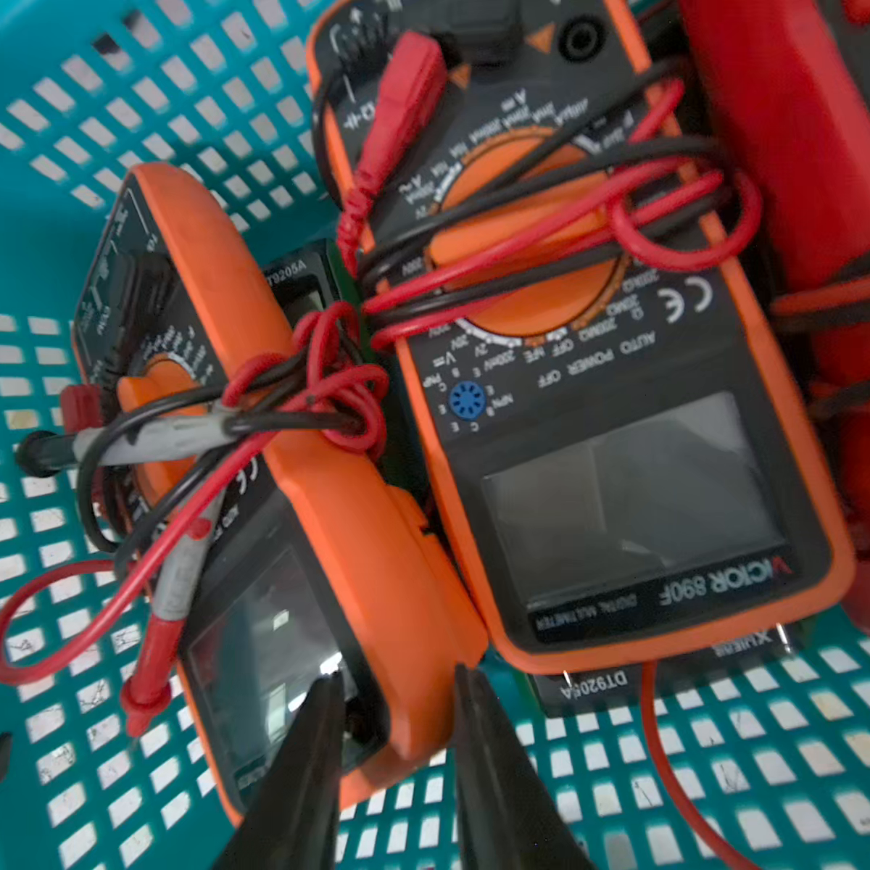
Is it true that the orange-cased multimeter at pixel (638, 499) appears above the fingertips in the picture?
yes
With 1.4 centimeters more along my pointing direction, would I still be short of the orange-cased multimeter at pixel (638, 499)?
yes
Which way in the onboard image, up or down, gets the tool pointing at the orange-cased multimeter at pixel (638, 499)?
up
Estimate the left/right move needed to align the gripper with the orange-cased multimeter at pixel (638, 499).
5.4 centimeters to the right
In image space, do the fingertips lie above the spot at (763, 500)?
no
